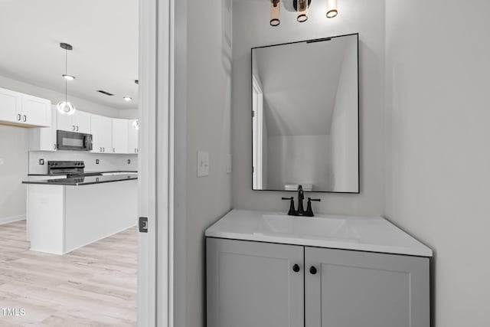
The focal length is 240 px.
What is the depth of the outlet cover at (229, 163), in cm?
161.9
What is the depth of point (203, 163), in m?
1.148
